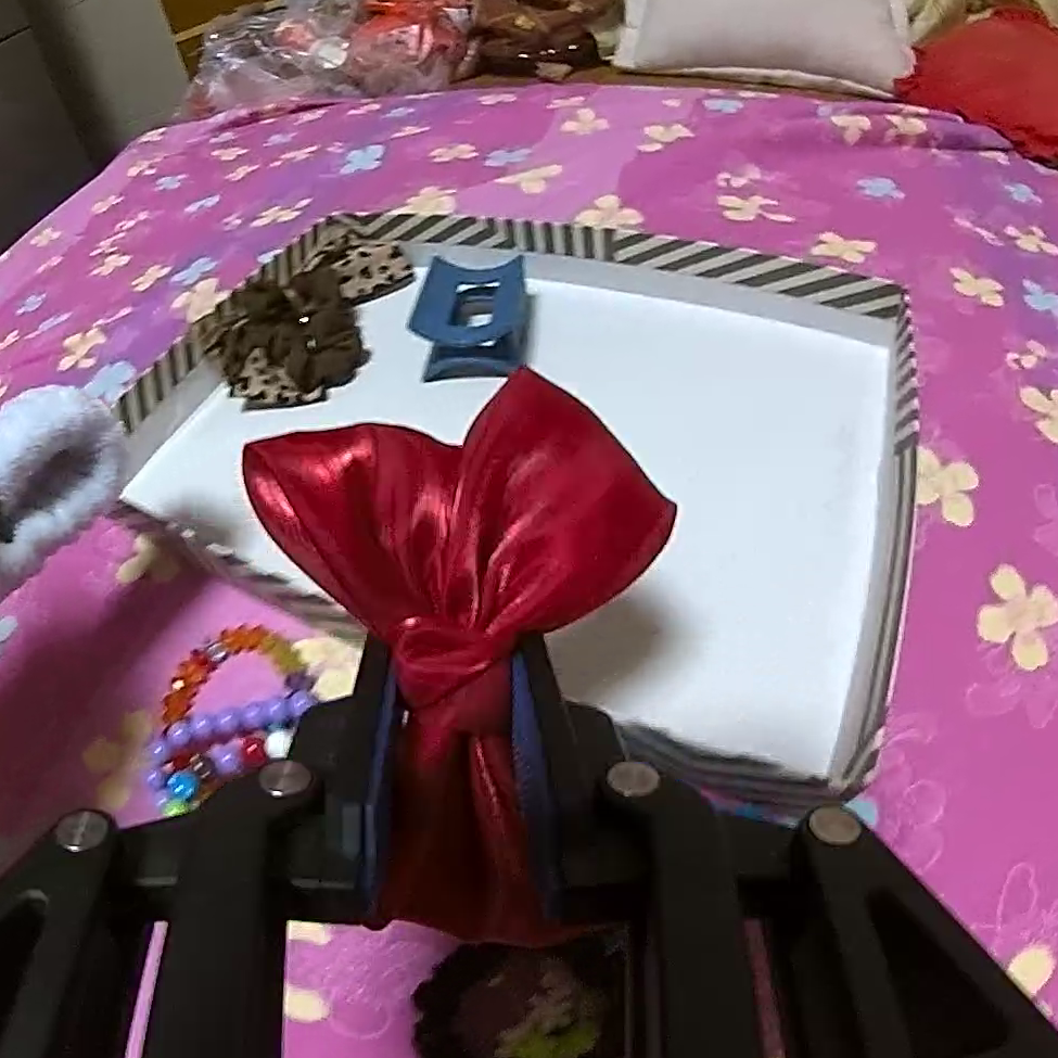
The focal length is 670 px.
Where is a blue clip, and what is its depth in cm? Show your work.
Pixel: (496, 307)
Edges: (409, 319), (525, 318)
Span in the image = √((525 - 409)² + (319 - 318)²) = 116 px
Actual span ≈ 5.2 cm
Distance = focal length × actual span / span in the image = 670 × 5.2 / 116 = 30.0 cm
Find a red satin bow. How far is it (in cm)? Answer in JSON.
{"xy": [496, 538], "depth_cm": 11.8}
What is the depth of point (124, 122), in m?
1.447
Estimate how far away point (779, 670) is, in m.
0.181
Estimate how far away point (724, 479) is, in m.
0.234
